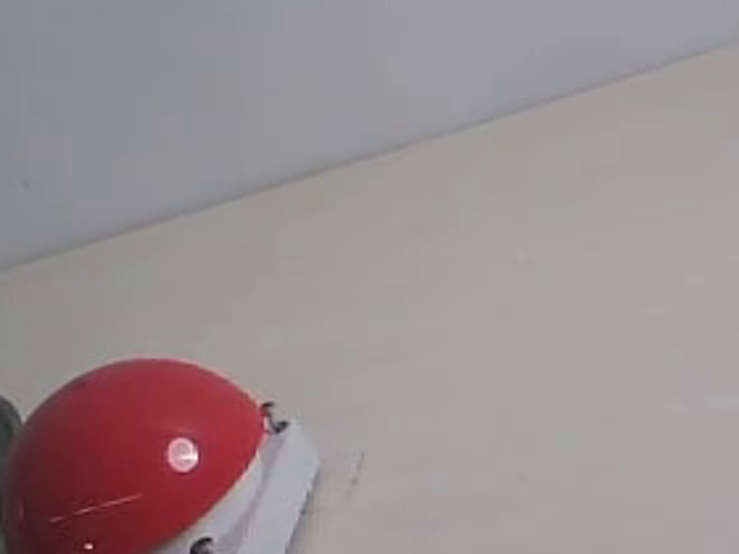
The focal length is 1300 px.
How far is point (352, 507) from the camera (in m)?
0.46
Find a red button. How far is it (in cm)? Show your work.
Pixel: (141, 444)
Opposite edges: (1, 521), (249, 397)
Apparent size = sqrt((249 - 1)^2 + (521 - 397)^2) = 277 px
True size: about 8.9 cm
Distance = focal length * true size / apparent size = 1300 * 8.9 / 277 = 41.8 cm
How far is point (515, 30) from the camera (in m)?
0.67
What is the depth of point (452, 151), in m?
0.69
